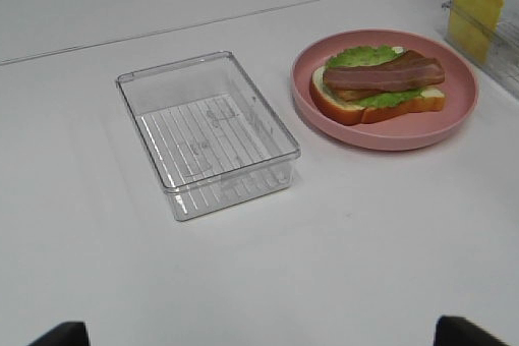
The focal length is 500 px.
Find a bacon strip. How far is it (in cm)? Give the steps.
Position in the image: (412, 70)
Opposite edges: (329, 86), (439, 63)
Apparent span = √((439 - 329)² + (86 - 63)²) = 112 px
Physical span ≈ 13.3 cm
Distance from the camera = focal length × physical span / apparent span = 500 × 13.3 / 112 = 59.4 cm
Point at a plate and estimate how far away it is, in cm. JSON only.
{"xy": [410, 131], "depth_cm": 55.0}
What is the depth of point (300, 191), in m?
0.498
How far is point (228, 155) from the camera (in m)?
0.531
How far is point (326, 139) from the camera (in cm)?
54.9
